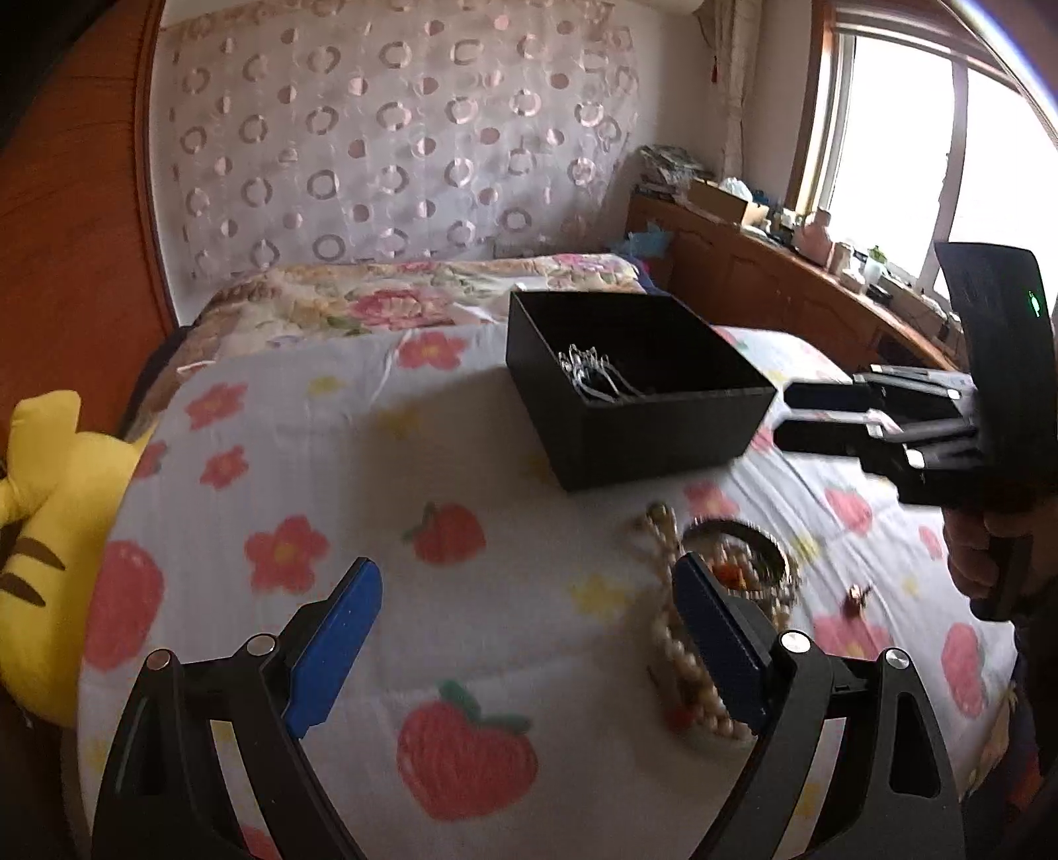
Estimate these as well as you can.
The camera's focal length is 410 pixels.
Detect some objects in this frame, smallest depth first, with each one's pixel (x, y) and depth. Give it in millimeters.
- floral bedspread: [500, 699], 128 mm
- metal bangle bracelet: [779, 578], 160 mm
- pearl bead necklace: [764, 573], 164 mm
- black open box: [704, 404], 186 mm
- silver metal jewelry: [593, 374], 254 mm
- floral bedspread: [278, 307], 853 mm
- pink bottle: [813, 240], 1192 mm
- cardboard box: [725, 206], 1381 mm

